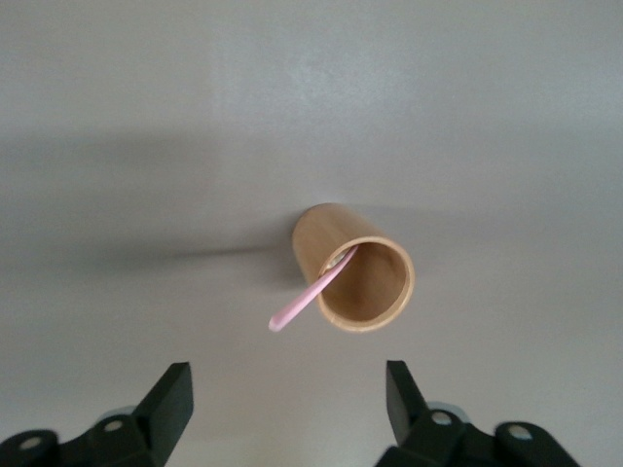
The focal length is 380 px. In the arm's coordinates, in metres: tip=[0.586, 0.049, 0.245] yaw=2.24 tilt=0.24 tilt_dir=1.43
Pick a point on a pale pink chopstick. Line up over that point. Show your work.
Pale pink chopstick: at (308, 298)
Where the gripper would land: (262, 227)
Error right in the picture ≈ 0.021 m
Error up in the picture ≈ -0.003 m
Picture right, in the arm's axes = (cos(yaw), sin(yaw)) = (cos(2.24), sin(2.24)) = (-0.620, 0.784)
Picture up, in the arm's axes = (-sin(yaw), cos(yaw)) = (-0.784, -0.620)
Move = error right × picture right + error up × picture up = 0.021 × (-0.620, 0.784) + (-0.003) × (-0.784, -0.620) = (-0.011, 0.018) m
Goal = tip + move = (0.586, 0.049) + (-0.011, 0.018) = (0.575, 0.067) m
Distance to move = √((-0.011)² + 0.018²) = 0.021 m
Already lined up (within 0.02 m)? 0.021 ≥ 0.02, so no
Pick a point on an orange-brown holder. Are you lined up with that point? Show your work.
Orange-brown holder: at (362, 281)
Where the gripper would land: (262, 227)
Error right in the picture ≈ 0.090 m
Error up in the picture ≈ -0.042 m
Picture right, in the arm's axes = (cos(yaw), sin(yaw)) = (cos(2.24), sin(2.24)) = (-0.620, 0.784)
Picture up, in the arm's axes = (-sin(yaw), cos(yaw)) = (-0.784, -0.620)
Move = error right × picture right + error up × picture up = 0.090 × (-0.620, 0.784) + (-0.042) × (-0.784, -0.620) = (-0.023, 0.097) m
Goal = tip + move = (0.586, 0.049) + (-0.023, 0.097) = (0.563, 0.146) m
Distance to move = √((-0.023)² + 0.097²) = 0.100 m
Lined up (within 0.02 m)? 0.100 ≥ 0.02, so no
